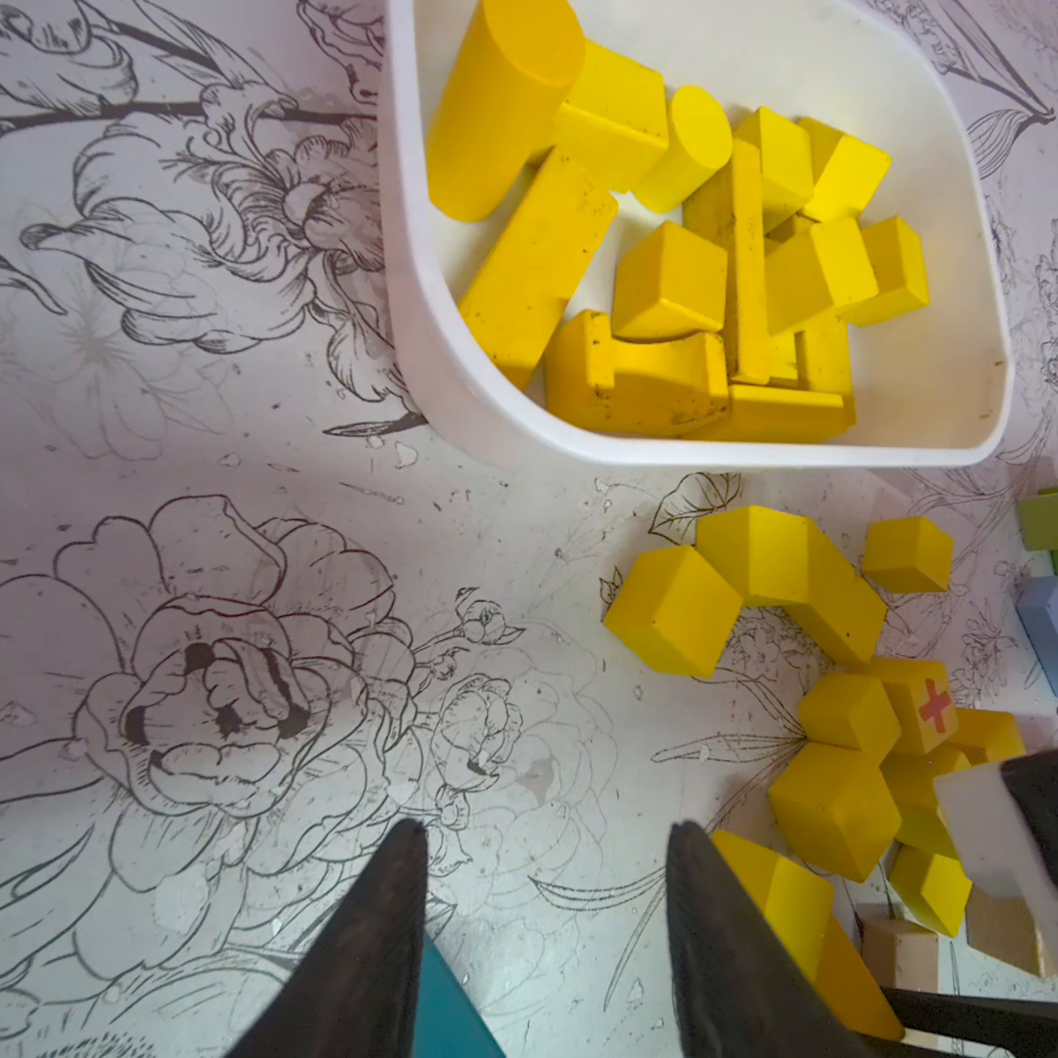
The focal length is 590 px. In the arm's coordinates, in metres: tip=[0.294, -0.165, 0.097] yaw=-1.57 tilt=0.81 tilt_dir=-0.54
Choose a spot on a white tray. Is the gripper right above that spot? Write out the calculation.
White tray: at (935, 385)
Spot straight below the gripper: (404, 765)
Offset right in the image ≈ 0.205 m
Offset up in the image ≈ 0.132 m
Image right, in the arm's axes = (cos(yaw), sin(yaw)) = (cos(-1.57), sin(-1.57)) = (0.001, -1.000)
Image up, in the arm's axes = (-sin(yaw), cos(yaw)) = (1.000, 0.001)
Move = offset right × image right + offset up × image up = 0.205 × (0.001, -1.000) + 0.132 × (1.000, 0.001) = (0.132, -0.205) m
Target = tip + move = (0.294, -0.165) + (0.132, -0.205) = (0.426, -0.370) m
Length of the move = √(0.132² + (-0.205)²) = 0.244 m
Lined up (within 0.02 m)? 0.244 ≥ 0.02, so no
